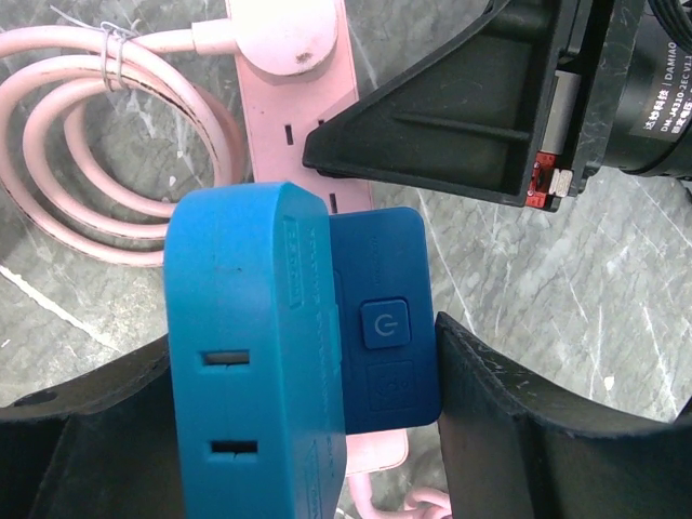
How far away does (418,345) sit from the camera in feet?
0.394

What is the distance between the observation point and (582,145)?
0.505 ft

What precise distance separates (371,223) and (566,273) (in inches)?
8.83

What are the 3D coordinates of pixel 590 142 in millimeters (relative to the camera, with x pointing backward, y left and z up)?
(-154, -82, 39)

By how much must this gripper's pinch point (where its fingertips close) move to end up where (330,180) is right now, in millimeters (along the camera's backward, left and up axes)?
(-32, 2, 49)

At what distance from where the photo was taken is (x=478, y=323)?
28.2 cm

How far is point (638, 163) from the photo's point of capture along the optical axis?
0.180 m

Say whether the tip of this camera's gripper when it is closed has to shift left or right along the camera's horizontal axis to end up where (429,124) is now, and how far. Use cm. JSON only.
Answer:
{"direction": "right", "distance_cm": 3.3}

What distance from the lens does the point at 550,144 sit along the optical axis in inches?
6.41

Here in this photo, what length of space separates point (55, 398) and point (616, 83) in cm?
17.3

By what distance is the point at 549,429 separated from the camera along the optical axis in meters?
0.059

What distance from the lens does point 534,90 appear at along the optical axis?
156 mm

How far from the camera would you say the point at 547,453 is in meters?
0.060

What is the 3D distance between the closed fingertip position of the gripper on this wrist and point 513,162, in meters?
0.083

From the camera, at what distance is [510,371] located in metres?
0.094

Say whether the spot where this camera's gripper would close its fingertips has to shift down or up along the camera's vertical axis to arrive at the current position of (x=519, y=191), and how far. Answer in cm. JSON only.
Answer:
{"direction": "up", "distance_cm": 4.2}

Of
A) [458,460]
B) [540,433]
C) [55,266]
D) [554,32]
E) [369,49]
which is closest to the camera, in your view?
[540,433]

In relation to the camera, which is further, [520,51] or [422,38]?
[422,38]

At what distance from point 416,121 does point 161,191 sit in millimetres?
129

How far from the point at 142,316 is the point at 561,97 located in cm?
20.3

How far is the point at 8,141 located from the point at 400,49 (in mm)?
195

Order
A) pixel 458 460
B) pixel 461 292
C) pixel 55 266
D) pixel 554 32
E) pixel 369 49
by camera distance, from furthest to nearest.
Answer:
pixel 461 292
pixel 369 49
pixel 55 266
pixel 554 32
pixel 458 460

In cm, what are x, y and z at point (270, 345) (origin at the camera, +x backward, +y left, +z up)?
(-7.1, 1.1, -1.3)

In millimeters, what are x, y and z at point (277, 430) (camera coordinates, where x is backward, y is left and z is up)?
(-71, 10, -26)

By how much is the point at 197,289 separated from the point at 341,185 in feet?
0.390

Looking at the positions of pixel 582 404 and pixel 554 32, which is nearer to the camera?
pixel 582 404

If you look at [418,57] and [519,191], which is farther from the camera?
[418,57]
